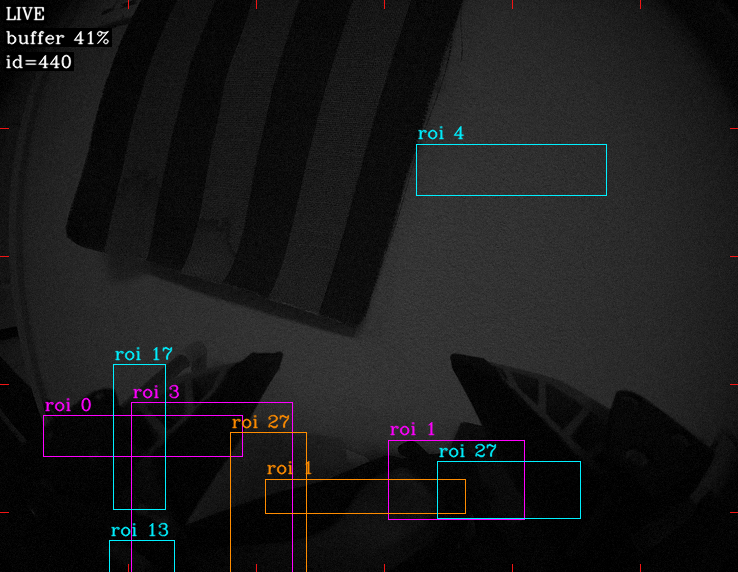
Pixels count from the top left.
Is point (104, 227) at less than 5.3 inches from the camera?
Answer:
No.
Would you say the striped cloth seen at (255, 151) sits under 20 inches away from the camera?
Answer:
Yes.
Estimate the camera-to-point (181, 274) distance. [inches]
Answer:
11.7 inches.
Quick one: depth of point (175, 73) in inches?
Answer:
9.2 inches.
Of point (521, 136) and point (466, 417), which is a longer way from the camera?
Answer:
Point (466, 417).
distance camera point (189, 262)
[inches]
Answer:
10.7 inches.
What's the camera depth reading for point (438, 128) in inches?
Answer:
9.7 inches.
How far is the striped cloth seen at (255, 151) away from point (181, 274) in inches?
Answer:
6.3 inches.
